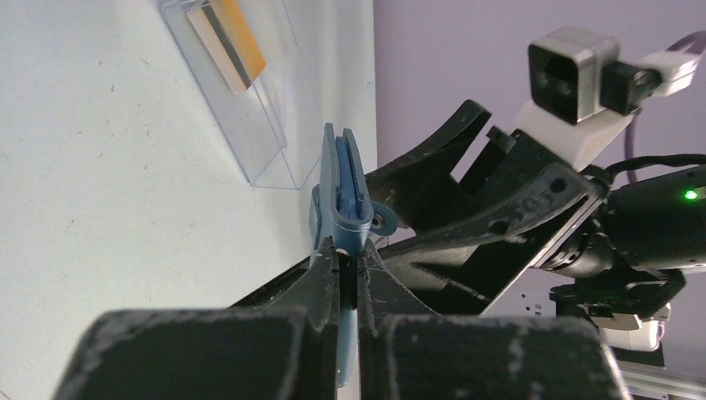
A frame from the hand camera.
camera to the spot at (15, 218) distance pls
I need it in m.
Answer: 0.213 metres
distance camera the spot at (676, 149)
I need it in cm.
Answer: 61.4 centimetres
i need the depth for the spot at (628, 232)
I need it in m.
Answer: 0.212 metres
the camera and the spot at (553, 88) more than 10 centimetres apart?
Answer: yep
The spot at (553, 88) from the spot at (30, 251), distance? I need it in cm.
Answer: 32.4 centimetres
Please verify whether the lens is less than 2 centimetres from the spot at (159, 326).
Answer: nope
